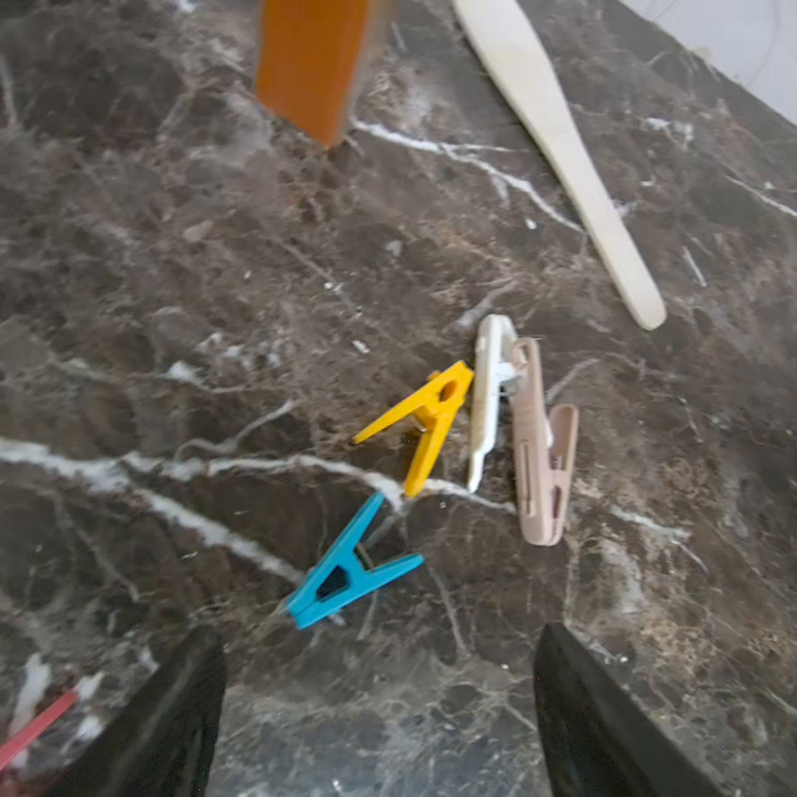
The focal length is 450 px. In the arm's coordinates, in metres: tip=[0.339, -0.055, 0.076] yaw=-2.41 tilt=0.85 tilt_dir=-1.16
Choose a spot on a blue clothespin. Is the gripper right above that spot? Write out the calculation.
Blue clothespin: pixel (351, 573)
Going straight down, the gripper lands at: (317, 616)
Gap right in the image ~ 0.011 m
Gap up in the image ~ 0.012 m
Image right, in the arm's axes = (cos(yaw), sin(yaw)) = (cos(-2.41), sin(-2.41)) = (-0.744, -0.668)
Image up, in the arm's axes = (-sin(yaw), cos(yaw)) = (0.668, -0.744)
Move = gap right * image right + gap up * image up = 0.011 * (-0.744, -0.668) + 0.012 * (0.668, -0.744) = (0.000, -0.016) m
Goal = tip + move = (0.339, -0.055) + (0.000, -0.016) = (0.339, -0.071) m
Length of the move = sqrt(0.000**2 + (-0.016)**2) = 0.016 m
Lined up (within 0.02 m)? 0.016 < 0.02, so yes
